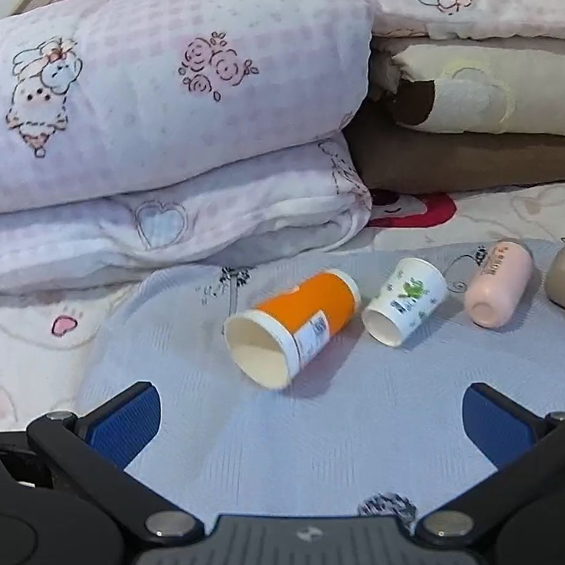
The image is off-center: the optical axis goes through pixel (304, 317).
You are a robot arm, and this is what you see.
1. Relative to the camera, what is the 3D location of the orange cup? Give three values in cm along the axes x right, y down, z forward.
-2.8, 5.6, 41.6
